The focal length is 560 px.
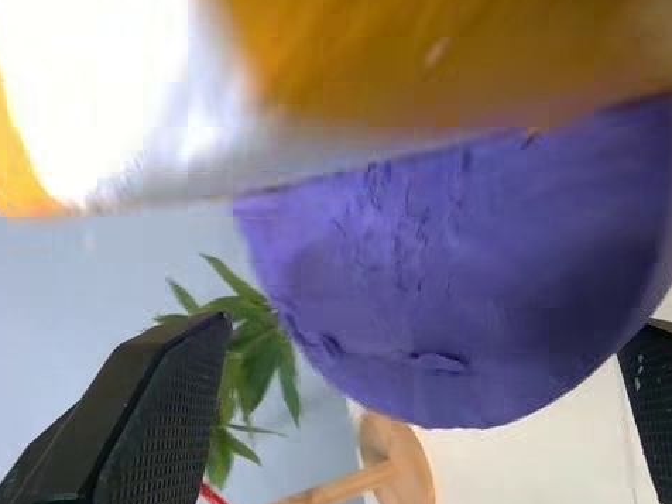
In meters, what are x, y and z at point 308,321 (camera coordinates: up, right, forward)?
(-0.014, -0.006, 0.114)

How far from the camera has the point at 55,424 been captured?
6.7 centimetres

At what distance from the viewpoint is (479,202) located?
0.266ft

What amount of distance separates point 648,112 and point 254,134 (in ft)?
0.154

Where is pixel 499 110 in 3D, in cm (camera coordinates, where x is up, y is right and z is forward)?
(1.6, 1.9, 6.4)

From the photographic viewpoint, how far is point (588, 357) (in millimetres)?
77

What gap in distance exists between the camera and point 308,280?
4.40 inches

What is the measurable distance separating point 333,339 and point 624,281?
56mm

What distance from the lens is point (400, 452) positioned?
0.515 meters

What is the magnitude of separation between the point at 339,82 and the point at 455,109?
14 millimetres

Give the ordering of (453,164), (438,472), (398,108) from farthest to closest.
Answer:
(438,472) > (453,164) > (398,108)

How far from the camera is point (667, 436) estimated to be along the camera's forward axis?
8.3cm

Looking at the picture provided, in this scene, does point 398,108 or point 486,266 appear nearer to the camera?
point 398,108

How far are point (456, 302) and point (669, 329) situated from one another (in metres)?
0.035

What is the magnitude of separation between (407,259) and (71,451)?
56 millimetres

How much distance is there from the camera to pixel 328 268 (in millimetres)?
107

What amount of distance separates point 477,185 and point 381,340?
3.5 centimetres

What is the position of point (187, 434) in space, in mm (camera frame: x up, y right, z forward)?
(-27, -22, 82)

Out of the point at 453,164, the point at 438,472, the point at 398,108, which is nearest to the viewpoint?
the point at 398,108

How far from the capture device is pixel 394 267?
0.313 ft

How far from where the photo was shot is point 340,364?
10.9 centimetres

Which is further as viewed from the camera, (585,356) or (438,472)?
(438,472)
